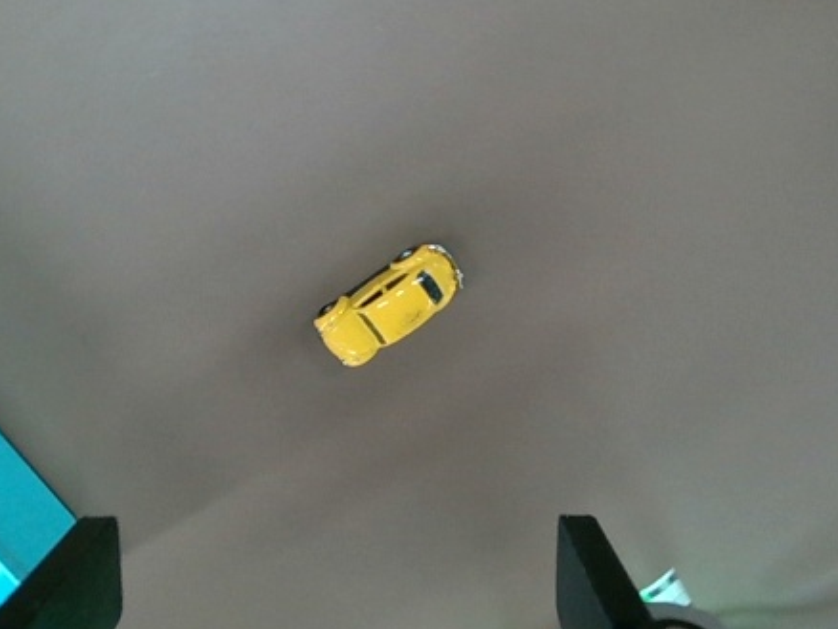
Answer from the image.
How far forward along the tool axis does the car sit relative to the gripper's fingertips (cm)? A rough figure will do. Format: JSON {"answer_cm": 34}
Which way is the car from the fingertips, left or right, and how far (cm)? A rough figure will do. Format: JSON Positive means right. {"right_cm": 1}
